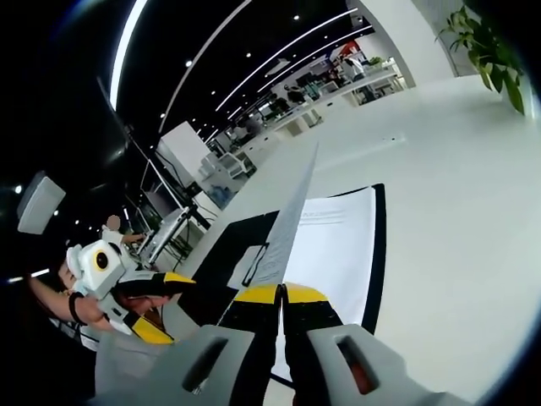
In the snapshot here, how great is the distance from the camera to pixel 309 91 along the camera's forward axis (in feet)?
14.39

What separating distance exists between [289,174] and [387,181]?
369 millimetres

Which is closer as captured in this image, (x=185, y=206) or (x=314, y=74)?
(x=185, y=206)

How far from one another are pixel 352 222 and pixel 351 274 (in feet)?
0.29

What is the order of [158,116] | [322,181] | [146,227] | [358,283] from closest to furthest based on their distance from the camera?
[358,283]
[322,181]
[146,227]
[158,116]

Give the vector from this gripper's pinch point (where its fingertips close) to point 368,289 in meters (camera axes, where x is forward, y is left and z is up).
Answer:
(0.035, -0.095, -0.028)

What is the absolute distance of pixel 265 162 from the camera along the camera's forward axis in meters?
1.01

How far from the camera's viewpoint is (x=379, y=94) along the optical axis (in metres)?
2.90

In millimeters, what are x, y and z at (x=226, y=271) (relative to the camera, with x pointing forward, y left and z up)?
(372, 113, -144)

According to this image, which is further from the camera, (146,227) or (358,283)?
(146,227)

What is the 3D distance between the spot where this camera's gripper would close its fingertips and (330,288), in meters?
0.09

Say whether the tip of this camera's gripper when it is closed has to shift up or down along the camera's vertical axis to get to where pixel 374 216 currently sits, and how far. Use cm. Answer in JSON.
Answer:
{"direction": "up", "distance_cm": 4.9}

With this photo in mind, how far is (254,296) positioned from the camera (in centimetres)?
8.8

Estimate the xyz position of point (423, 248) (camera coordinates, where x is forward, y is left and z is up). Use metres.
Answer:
(0.147, -0.165, -0.047)

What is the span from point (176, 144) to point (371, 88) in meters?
4.88

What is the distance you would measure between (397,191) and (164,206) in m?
0.84

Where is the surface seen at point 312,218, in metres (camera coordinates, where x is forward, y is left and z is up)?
(0.310, -0.061, -0.021)

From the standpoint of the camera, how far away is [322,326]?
0.06 m

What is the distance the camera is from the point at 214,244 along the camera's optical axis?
1.794 feet

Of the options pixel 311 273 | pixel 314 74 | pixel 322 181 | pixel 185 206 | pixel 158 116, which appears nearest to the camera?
pixel 311 273

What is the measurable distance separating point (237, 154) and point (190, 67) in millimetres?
2014

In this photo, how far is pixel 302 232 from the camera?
0.978 feet

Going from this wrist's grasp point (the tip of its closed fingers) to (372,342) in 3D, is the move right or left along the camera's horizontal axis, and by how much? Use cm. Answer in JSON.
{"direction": "right", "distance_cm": 3.1}

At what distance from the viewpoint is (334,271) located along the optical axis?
203 mm

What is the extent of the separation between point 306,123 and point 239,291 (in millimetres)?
3436

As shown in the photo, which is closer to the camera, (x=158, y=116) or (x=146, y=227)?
(x=146, y=227)

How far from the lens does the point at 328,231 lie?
26.4 centimetres
